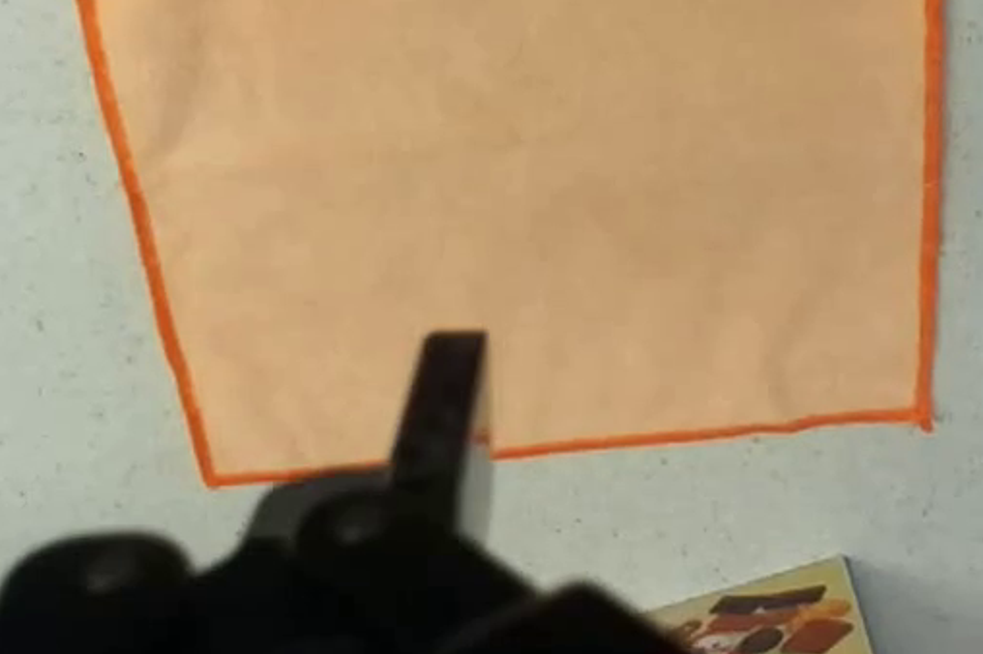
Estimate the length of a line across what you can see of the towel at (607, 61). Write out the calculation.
True size ~ 28.2 cm
Edge pixels: (99, 104), (942, 34)
Apparent size = sqrt((942 - 99)**2 + (104 - 34)**2) = 846 px
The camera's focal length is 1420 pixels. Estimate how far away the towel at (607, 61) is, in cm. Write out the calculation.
Depth = focal length * true size / apparent size = 1420 * 28.2 / 846 = 47.3 cm
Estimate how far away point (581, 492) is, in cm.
55.2
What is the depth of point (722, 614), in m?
0.553
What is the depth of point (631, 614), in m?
0.097
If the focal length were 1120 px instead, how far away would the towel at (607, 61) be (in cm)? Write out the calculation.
Depth = focal length * true size / apparent size = 1120 * 28.2 / 846 = 37.3 cm
